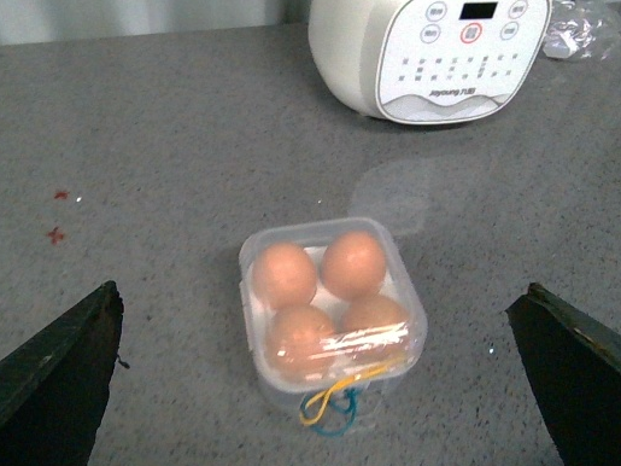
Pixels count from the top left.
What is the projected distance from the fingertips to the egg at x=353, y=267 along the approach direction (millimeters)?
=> 161 mm
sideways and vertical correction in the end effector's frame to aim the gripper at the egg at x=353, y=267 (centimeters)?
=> right: 4.1 cm and down: 11.7 cm
